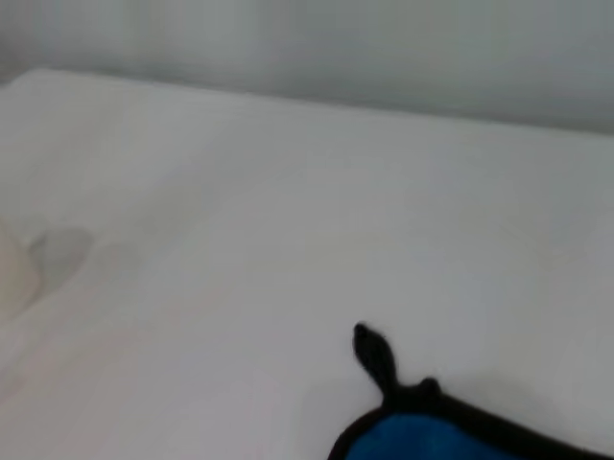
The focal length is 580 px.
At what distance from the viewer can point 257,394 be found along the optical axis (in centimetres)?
30.3

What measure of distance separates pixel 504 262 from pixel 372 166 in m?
0.130

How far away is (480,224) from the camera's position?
38.0 centimetres

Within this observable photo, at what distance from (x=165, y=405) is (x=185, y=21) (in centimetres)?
36.7

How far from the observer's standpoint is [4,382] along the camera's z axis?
35.5cm

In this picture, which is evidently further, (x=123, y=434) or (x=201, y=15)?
(x=201, y=15)

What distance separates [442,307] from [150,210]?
0.228 m

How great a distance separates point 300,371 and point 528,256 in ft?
0.515

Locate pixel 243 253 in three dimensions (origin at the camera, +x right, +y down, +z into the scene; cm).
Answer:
(-4.6, 1.4, 37.9)

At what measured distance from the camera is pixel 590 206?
0.383 m

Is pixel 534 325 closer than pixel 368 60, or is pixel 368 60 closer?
pixel 534 325

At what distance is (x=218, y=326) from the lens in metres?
0.341

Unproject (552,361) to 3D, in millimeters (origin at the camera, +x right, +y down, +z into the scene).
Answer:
(123, 68, 303)

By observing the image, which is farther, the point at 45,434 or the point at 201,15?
the point at 201,15

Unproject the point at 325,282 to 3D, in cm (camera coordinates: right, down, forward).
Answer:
(0.7, 3.1, 35.0)

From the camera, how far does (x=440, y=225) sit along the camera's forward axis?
0.383m

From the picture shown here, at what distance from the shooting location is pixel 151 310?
363 millimetres

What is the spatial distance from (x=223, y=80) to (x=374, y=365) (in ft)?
1.235

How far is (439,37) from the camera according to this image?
0.454m

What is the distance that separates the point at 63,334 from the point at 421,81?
33.6cm

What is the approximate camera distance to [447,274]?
1.150 ft
